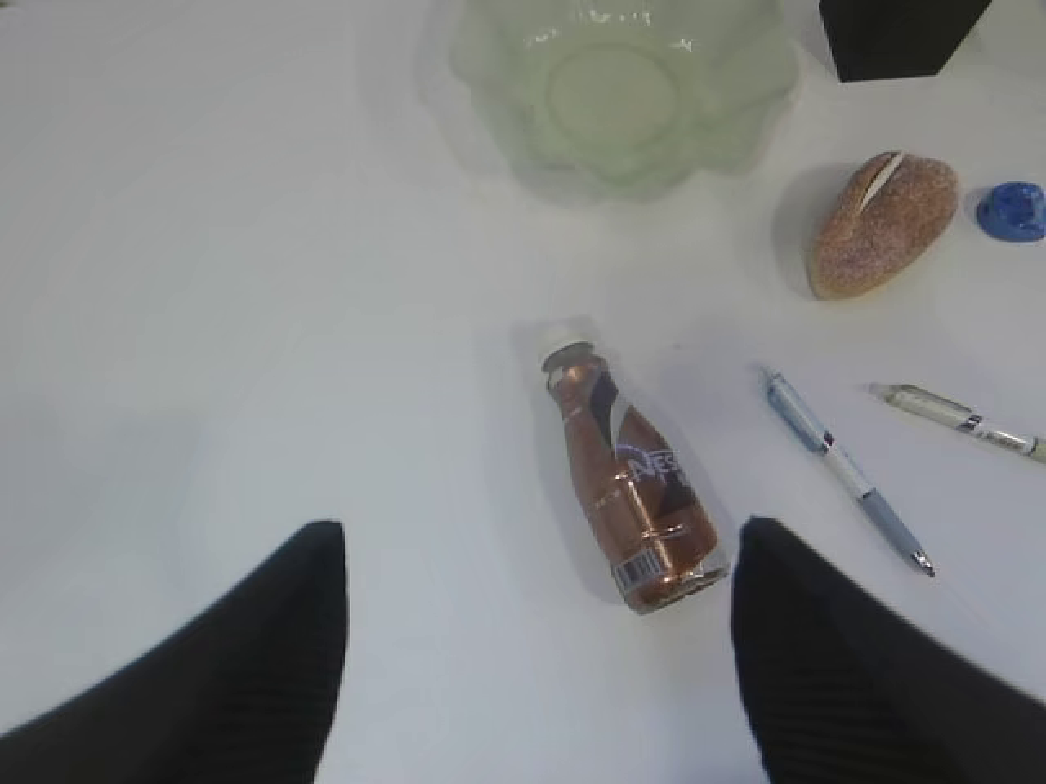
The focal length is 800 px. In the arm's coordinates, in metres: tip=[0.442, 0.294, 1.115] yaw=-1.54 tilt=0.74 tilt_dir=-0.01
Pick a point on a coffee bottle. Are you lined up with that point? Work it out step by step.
Coffee bottle: at (651, 526)
Spot straight below the gripper: (506, 649)
Error right in the image ≈ 0.070 m
Error up in the image ≈ 0.056 m
Image right, in the arm's axes = (cos(yaw), sin(yaw)) = (cos(-1.54), sin(-1.54)) = (0.031, -1.000)
Image up, in the arm's axes = (-sin(yaw), cos(yaw)) = (1.000, 0.031)
Move = error right * image right + error up * image up = 0.070 * (0.031, -1.000) + 0.056 * (1.000, 0.031) = (0.058, -0.068) m
New position = tip + move = (0.442, 0.294) + (0.058, -0.068) = (0.500, 0.226) m
Length of the move = sqrt(0.058^2 + (-0.068)^2) = 0.089 m
Lined up (within 0.02 m)? 0.089 >= 0.02, so no
